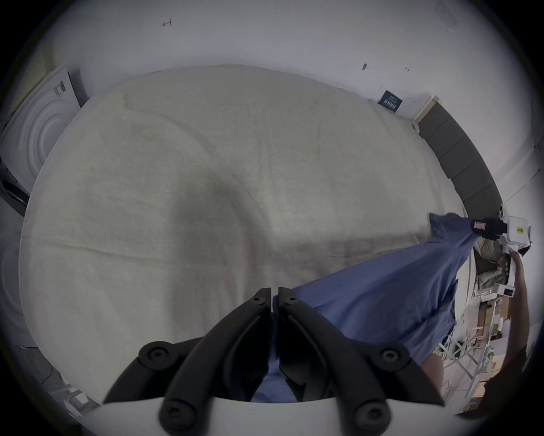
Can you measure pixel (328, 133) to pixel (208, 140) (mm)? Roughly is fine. 283
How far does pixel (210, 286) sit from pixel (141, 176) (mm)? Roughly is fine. 214
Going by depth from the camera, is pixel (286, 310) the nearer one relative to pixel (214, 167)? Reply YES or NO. YES
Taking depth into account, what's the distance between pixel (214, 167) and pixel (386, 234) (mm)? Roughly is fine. 347
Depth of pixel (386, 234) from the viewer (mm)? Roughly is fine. 277
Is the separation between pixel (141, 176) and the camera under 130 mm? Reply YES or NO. NO
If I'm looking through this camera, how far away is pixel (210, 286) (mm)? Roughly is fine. 183
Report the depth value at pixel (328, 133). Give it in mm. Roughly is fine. 355
